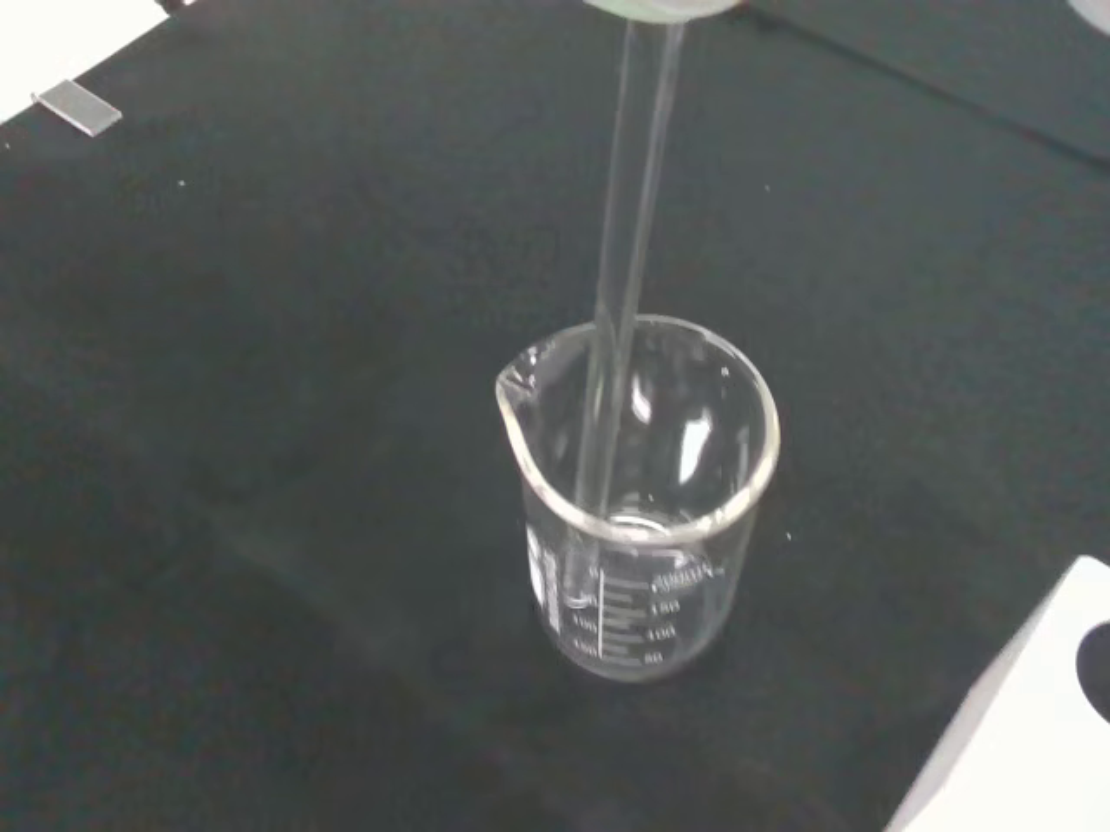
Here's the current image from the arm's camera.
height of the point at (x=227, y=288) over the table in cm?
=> Its height is 0.0 cm.
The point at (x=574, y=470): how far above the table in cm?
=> It's 4.6 cm up.
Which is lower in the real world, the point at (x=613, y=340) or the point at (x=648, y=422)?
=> It's the point at (x=648, y=422).
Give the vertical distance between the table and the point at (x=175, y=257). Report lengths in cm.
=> It's 0.0 cm up.
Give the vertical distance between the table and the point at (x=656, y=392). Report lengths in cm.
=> Its height is 7.4 cm.
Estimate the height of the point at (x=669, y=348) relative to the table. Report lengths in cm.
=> Its height is 9.0 cm.
